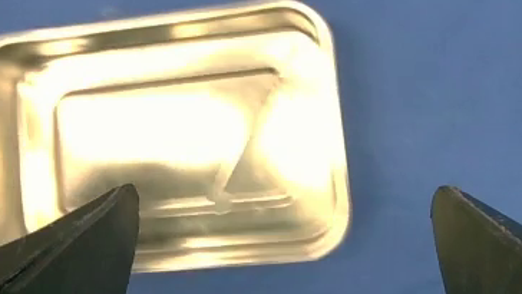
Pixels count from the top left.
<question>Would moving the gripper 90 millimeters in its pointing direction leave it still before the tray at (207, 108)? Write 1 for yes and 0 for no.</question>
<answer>1</answer>
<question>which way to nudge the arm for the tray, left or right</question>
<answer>left</answer>
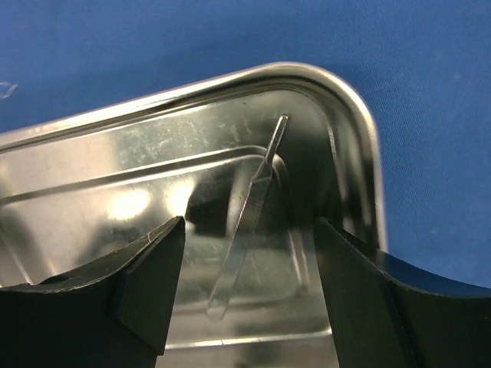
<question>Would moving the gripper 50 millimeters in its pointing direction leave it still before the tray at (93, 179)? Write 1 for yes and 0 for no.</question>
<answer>0</answer>
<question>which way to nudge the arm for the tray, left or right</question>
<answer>left</answer>
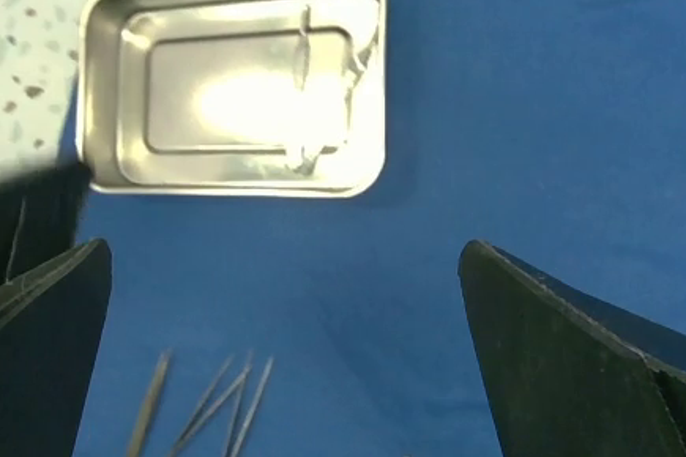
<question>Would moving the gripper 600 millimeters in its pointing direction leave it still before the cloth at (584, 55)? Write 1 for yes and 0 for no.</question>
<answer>0</answer>
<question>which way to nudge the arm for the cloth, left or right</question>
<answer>right</answer>
